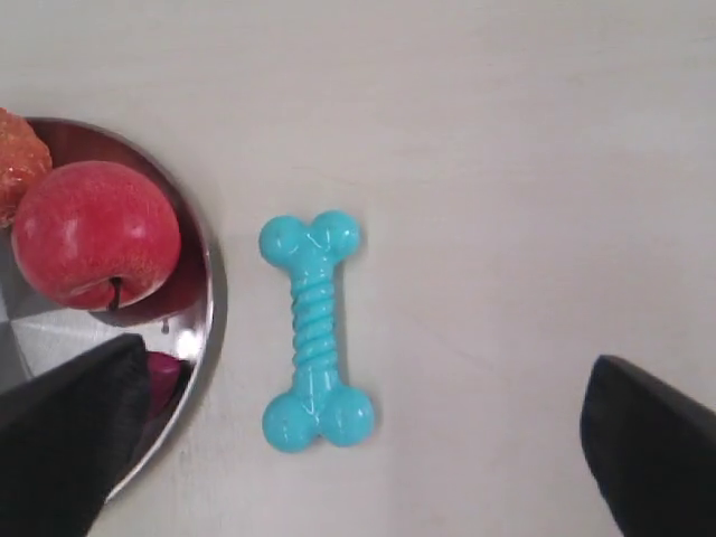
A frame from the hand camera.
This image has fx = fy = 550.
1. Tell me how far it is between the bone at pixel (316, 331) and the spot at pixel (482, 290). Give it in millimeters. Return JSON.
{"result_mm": 103}
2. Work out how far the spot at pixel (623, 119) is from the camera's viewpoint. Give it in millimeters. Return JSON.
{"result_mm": 353}
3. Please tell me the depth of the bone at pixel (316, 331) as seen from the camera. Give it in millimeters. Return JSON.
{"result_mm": 303}
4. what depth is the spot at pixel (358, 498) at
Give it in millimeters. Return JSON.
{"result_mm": 303}
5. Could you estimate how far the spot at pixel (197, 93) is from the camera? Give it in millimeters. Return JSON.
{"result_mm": 382}
